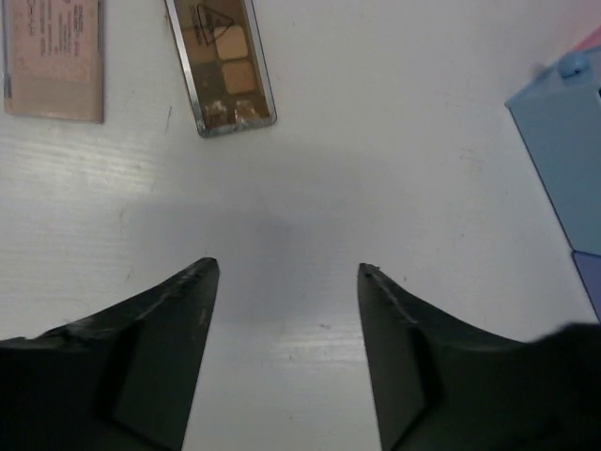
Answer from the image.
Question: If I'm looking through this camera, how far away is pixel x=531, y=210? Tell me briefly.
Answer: About 33.4 cm.

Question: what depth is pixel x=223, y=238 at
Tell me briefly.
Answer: Its depth is about 25.0 cm.

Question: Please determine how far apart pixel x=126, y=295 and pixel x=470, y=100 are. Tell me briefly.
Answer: roughly 29.6 cm

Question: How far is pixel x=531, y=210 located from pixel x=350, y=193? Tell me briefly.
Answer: I get 18.3 cm.

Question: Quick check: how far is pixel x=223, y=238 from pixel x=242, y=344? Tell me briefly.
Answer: About 7.9 cm apart.

